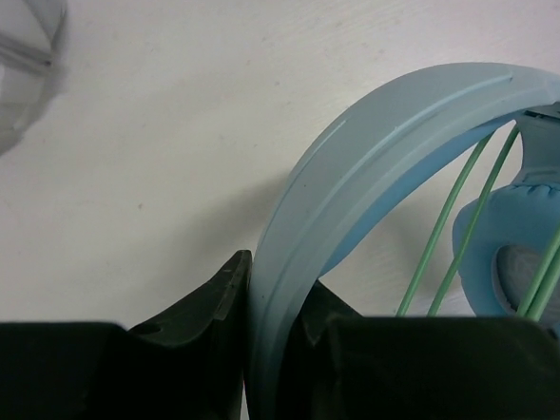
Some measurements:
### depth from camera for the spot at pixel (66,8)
About 11.5 in from the camera.

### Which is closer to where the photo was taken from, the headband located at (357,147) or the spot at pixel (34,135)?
The headband located at (357,147) is nearer the lens.

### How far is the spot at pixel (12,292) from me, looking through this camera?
12.3 in from the camera.

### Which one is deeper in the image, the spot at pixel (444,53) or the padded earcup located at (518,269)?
The spot at pixel (444,53) sits farther back.

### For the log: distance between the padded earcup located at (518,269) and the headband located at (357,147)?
I'd say 5.5 in.

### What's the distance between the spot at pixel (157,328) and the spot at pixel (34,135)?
Best guess: 11.8 in.

